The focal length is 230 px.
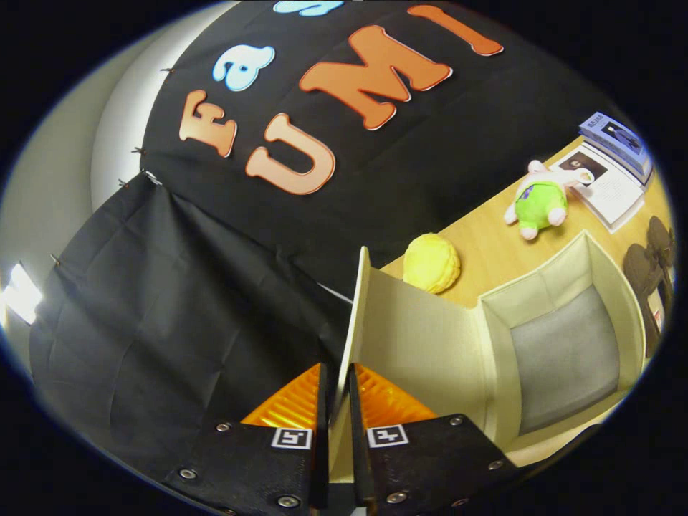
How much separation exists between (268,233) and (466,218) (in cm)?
80.9

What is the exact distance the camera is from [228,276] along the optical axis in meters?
0.890

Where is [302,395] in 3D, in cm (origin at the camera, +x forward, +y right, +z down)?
(9.8, -2.0, 7.9)

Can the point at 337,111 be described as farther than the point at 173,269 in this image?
No

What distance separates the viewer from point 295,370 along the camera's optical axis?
0.807 meters

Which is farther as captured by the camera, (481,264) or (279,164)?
(279,164)

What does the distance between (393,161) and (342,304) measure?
0.758m

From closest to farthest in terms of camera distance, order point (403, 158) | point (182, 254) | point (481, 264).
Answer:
1. point (481, 264)
2. point (403, 158)
3. point (182, 254)

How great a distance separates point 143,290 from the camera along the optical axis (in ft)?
2.214

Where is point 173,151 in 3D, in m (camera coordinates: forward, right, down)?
(0.721, -0.732, -0.549)

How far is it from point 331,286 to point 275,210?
21.16 inches

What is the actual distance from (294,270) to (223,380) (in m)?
0.629

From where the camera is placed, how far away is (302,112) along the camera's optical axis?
0.573 metres

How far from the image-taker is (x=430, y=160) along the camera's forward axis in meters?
0.620

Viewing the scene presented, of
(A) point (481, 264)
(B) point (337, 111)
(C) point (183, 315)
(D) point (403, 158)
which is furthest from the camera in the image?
(C) point (183, 315)

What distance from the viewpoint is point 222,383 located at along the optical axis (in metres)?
0.653

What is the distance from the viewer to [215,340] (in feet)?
2.369

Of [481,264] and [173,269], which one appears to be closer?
[481,264]

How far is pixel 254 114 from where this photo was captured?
588 mm

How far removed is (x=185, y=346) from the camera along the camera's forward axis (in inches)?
26.04

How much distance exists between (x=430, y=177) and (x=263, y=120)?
1.884 feet

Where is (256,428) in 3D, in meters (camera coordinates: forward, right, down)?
(0.061, -0.032, 0.074)

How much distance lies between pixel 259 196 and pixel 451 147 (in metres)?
0.718
